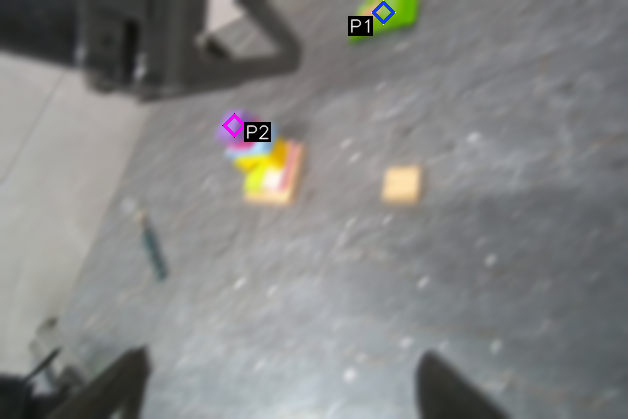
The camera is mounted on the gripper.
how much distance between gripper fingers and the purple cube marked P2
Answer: 0.24 metres.
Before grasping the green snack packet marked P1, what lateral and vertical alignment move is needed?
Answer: 0.13 metres to the right; 0.13 metres up.
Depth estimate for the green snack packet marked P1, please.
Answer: 0.35 metres.
